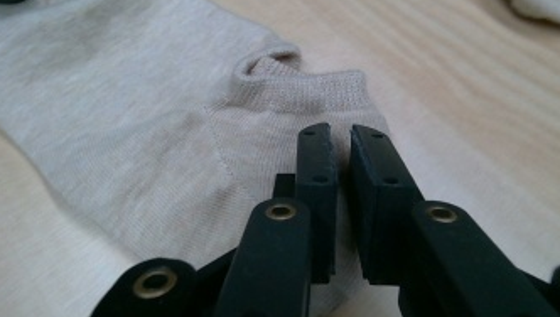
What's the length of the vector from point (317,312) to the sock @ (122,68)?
I'd say 9.4 cm.

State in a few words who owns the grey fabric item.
Can't tell from the photo

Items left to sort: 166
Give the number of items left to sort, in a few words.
166 items

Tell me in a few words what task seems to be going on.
Picking up or handling a sock

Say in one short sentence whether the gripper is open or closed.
The gripper is nearly closed, with a narrow gap between its fingers.

